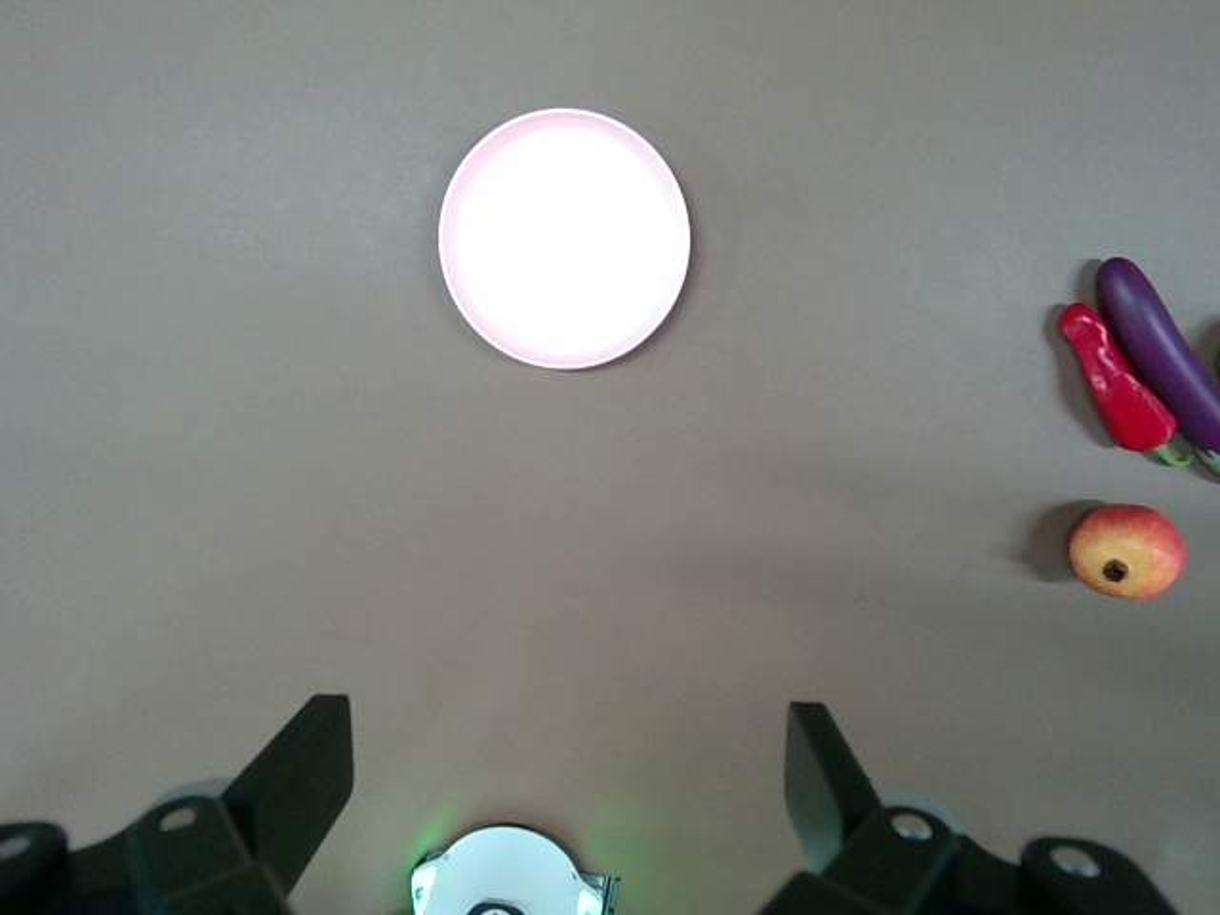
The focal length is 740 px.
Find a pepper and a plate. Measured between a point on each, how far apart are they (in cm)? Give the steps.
Pepper: pixel (1137, 418), depth ≈ 59.3 cm
Plate: pixel (565, 220), depth ≈ 59.5 cm
Offset in the image plane ≈ 48.9 cm
Depth offset = 59.5 - 59.3 = 0.2 cm
Straight-line distance = √(offset in the image plane² + depth offset²) = √(48.9² + 0.2²) = 48.9 cm
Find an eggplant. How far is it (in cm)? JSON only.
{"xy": [1167, 363], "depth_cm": 57.8}
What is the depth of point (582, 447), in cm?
63.8
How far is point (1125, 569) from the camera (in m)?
0.590
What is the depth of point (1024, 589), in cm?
65.7
